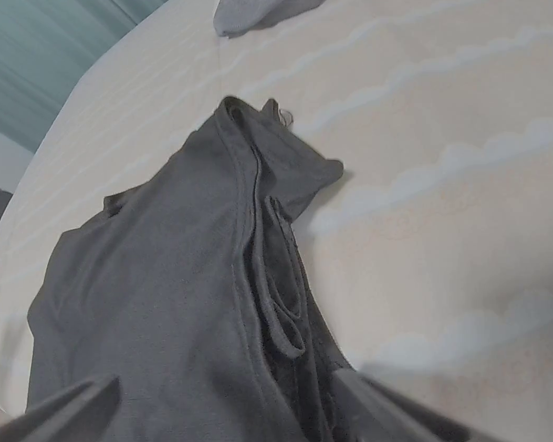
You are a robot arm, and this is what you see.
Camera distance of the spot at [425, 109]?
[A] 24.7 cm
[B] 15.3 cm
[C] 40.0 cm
B

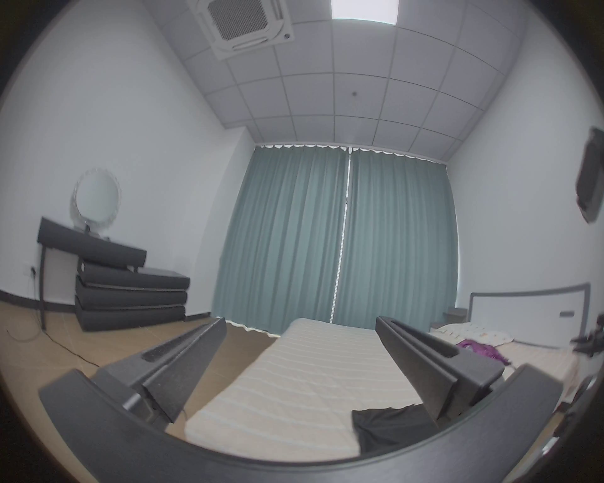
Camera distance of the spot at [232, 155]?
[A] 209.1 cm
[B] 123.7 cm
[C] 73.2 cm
A

